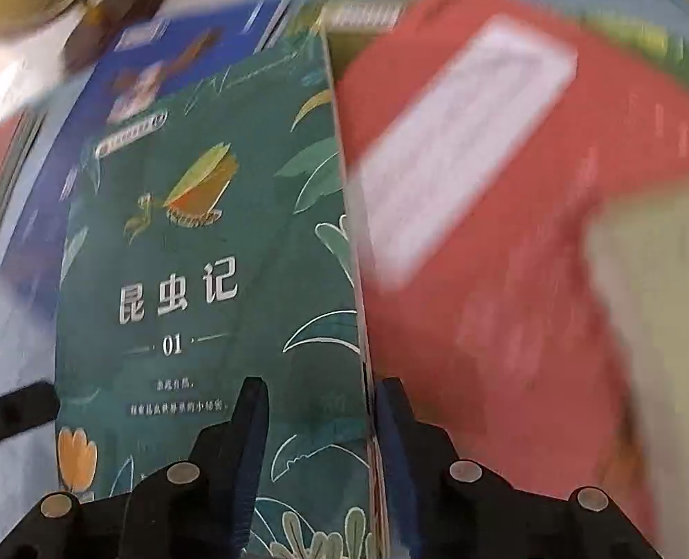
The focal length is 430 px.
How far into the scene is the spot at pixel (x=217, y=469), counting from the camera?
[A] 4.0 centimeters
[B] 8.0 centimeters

[B]

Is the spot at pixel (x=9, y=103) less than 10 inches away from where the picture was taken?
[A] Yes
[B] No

[B]

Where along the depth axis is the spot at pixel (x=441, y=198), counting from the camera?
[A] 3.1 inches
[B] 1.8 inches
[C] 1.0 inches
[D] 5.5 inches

[D]

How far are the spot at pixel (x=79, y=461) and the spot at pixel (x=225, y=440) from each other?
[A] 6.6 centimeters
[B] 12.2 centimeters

[B]

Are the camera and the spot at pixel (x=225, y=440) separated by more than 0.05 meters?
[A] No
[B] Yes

[B]

